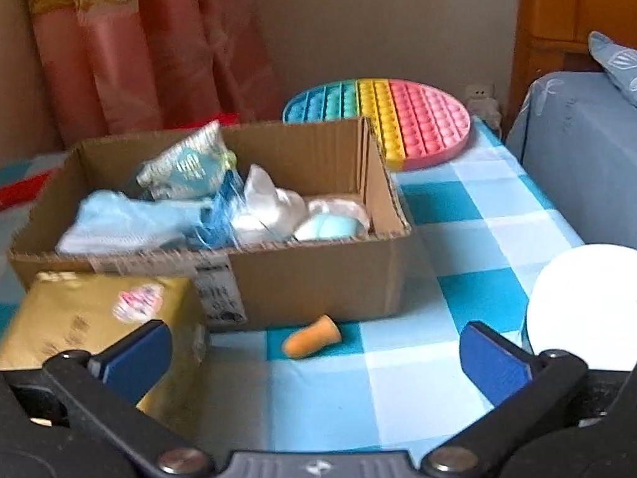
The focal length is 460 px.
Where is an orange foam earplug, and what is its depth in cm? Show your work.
Pixel: (314, 337)
Opposite edges: (286, 355), (336, 326)
Span in pixels = sqrt((336 - 286)**2 + (355 - 326)**2) = 58 px
True span ~ 3.1 cm
Depth = focal length * true span / span in pixels = 460 * 3.1 / 58 = 24.6 cm
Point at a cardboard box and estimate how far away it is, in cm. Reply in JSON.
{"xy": [352, 279], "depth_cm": 24.5}
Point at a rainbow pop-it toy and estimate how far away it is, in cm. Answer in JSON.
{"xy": [421, 125], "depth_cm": 45.2}
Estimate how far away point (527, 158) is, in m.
1.01
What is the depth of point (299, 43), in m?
1.07
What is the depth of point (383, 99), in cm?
50.2
